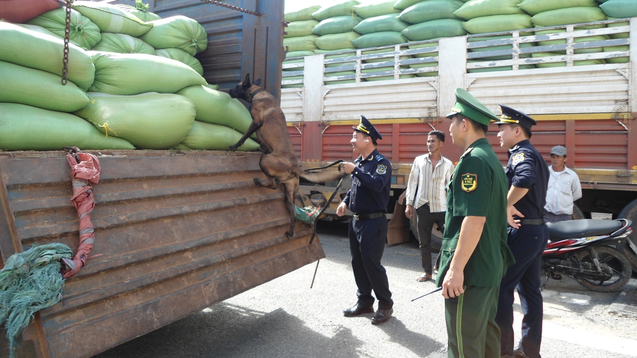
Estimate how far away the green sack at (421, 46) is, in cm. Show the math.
Edge pixels: (408, 46), (438, 44)
Physical span ≈ 39.8 cm
Span in pixels = sqrt((438 - 408)^2 + (46 - 44)^2) = 30 px
Focal length ≈ 430 px
Depth = focal length * physical span / span in pixels = 430 * 39.8 / 30 = 570.5 cm
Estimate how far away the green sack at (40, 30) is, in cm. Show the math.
Edge pixels: (15, 24), (62, 38)
Physical span ≈ 30.7 cm
Span in pixels = sqrt((62 - 15)^2 + (38 - 24)^2) = 49 px
Depth = focal length * physical span / span in pixels = 430 * 30.7 / 49 = 269.4 cm
